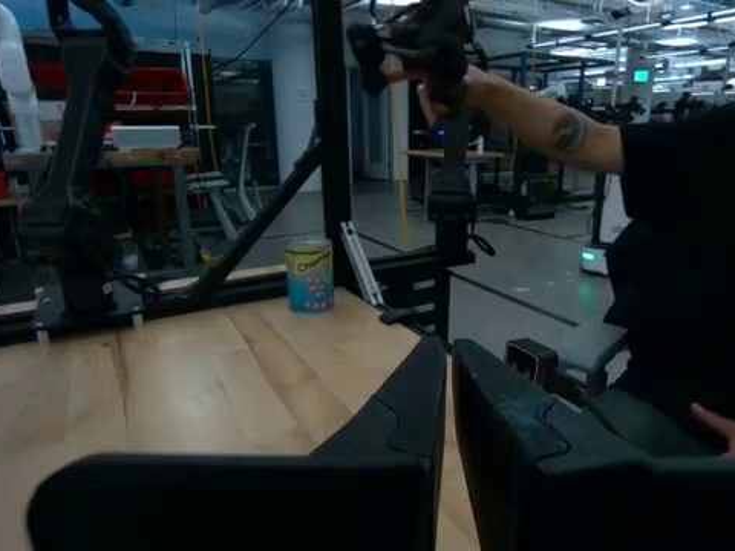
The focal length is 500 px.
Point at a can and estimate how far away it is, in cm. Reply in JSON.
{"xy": [307, 251], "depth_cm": 68.3}
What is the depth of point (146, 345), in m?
0.608
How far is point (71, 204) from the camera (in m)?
0.593
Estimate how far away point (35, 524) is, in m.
0.035
